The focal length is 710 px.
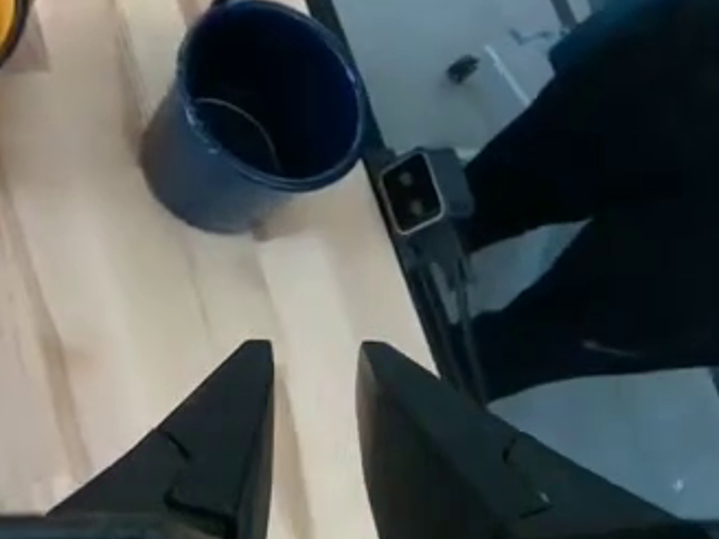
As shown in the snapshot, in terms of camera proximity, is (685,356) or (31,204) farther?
(685,356)

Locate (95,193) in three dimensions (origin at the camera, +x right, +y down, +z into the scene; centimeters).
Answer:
(-14.4, -4.1, 37.1)

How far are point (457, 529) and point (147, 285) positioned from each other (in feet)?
1.077

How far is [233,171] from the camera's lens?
0.328 meters

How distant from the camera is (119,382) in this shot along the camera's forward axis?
13.91 inches

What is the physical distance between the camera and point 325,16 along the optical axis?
19.59 inches

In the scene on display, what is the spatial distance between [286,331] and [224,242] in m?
0.063

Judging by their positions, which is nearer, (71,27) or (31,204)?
(31,204)

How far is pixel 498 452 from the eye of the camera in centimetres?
7.4

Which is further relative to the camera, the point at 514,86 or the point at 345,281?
the point at 514,86

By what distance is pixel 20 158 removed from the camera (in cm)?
35.5

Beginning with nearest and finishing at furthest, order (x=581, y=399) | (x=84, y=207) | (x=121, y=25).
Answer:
1. (x=84, y=207)
2. (x=121, y=25)
3. (x=581, y=399)

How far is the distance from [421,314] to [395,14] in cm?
142.6

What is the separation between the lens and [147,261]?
1.238 ft

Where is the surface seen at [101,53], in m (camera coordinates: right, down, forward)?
(-0.151, -0.127, 0.397)

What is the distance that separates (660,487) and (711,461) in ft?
0.684

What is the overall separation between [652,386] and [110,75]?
172.1 centimetres

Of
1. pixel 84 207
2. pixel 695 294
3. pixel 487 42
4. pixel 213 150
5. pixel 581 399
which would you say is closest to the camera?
pixel 213 150

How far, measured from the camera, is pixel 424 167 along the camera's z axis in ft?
1.431

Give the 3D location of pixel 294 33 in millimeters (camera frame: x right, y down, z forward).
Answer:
(-34, -122, 363)

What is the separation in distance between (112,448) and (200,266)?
0.359 feet

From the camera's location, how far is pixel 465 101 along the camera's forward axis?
1.770 metres

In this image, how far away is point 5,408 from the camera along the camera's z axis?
1.053ft
